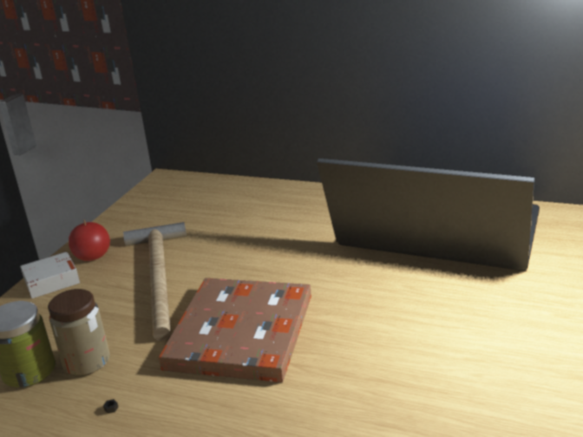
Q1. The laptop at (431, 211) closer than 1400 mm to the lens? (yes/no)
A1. yes

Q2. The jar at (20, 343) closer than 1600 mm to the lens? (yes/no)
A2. yes

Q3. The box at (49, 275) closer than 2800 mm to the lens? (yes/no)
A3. yes

